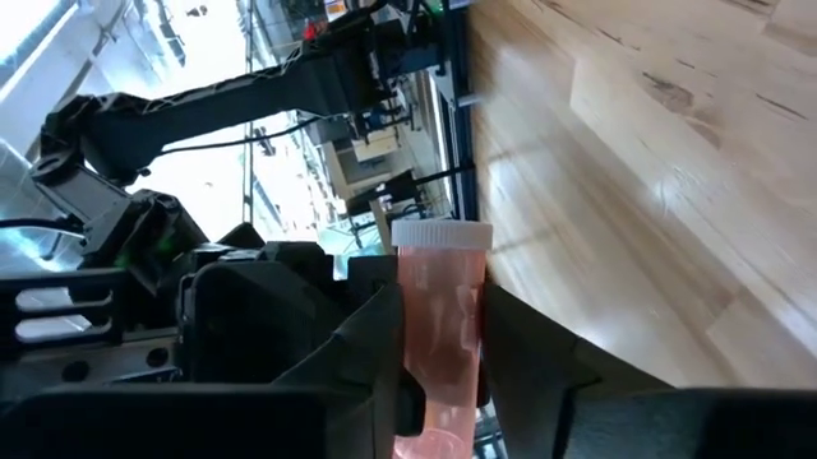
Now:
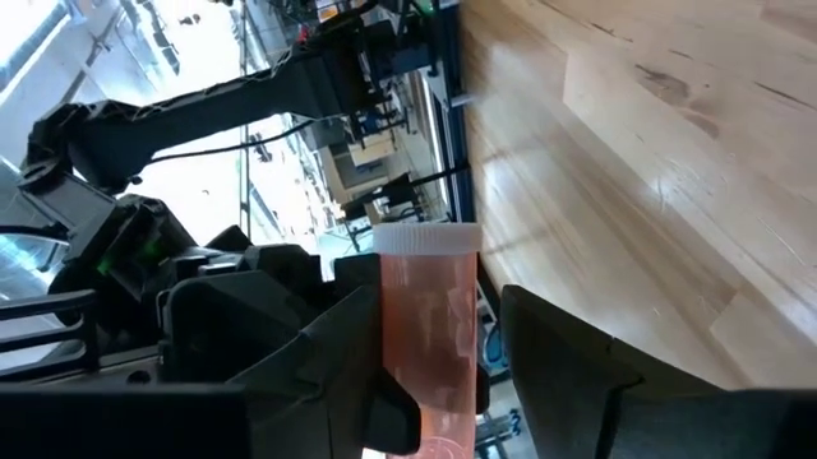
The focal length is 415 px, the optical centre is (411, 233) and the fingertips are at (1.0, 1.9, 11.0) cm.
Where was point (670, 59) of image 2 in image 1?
[676, 68]
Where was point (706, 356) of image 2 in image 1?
[702, 358]
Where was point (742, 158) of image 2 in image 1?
[743, 167]
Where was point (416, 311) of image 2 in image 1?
[428, 306]
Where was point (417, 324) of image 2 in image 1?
[428, 318]
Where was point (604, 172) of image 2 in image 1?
[608, 176]
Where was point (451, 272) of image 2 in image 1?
[461, 268]
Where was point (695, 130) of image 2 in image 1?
[698, 138]
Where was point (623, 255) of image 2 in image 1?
[625, 258]
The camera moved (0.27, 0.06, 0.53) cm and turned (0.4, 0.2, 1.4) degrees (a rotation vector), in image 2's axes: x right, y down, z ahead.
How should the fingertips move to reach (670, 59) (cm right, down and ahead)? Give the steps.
In image 1: (676, 68)
Lens distortion: small
With the camera's turn undone = (676, 68) rotated by (-0.4, -0.2, -1.4) degrees = (669, 65)
Shift in y = 65 − 59 = 6 px, too small to triangulate
Estimated depth ≈ 17.1 cm
Right of the camera ≈ 10.8 cm
Down from the camera ≈ -7.3 cm
From the fingertips = (right, down, depth) − fingertips = (10.8, -7.3, 17.1) − (1.0, 1.9, 11.0) = (9.8, -9.2, 6.1) cm
Is that point where the fingertips would close? no
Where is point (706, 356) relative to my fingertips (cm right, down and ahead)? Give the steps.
In image 1: (702, 358)
Lens distortion: small
With the camera's turn undone = (702, 358) rotated by (-0.4, -0.2, -1.4) degrees = (703, 354)
Shift in x = 703 − 706 = -3 px, too small to triangulate
Estimated depth ≈ 21.4 cm
Right of the camera ≈ 15.4 cm
Down from the camera ≈ 6.5 cm
From the fingertips = (right, down, depth) − fingertips = (15.4, 6.5, 21.4) − (1.0, 1.9, 11.0) = (14.4, 4.6, 10.4) cm
Is that point where the fingertips would close? no
